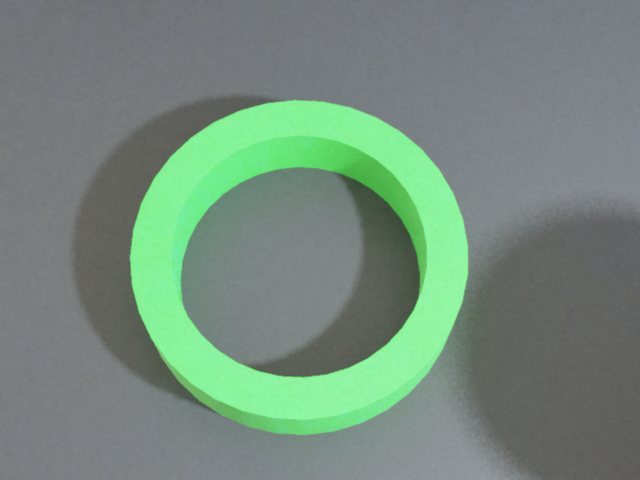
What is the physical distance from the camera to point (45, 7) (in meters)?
0.39

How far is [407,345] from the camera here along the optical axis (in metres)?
0.32

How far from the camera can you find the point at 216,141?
1.134 ft

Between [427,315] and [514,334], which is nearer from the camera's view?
[427,315]

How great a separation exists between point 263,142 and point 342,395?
8.3 cm

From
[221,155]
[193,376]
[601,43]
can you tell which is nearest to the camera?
[193,376]

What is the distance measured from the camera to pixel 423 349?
324mm

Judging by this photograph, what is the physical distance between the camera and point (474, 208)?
14.35 inches

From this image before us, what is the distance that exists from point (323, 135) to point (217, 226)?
47mm

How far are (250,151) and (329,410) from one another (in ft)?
0.28

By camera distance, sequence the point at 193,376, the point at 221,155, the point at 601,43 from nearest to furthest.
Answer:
the point at 193,376 → the point at 221,155 → the point at 601,43

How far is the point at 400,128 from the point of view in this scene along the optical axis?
374mm

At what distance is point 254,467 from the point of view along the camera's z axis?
0.34 metres

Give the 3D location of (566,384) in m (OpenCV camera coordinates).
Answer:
(0.076, 0.044, 0.345)

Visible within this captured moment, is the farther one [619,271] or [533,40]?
[533,40]

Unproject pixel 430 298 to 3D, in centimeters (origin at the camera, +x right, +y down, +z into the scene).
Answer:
(3.2, 1.7, 32.9)

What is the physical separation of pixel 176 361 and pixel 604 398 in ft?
0.43

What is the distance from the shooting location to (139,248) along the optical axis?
1.095ft

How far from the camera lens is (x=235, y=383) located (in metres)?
0.32

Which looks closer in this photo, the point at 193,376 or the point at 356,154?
the point at 193,376

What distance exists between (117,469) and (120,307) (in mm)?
50

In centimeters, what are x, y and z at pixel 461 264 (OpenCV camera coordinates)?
(4.2, 0.7, 33.3)
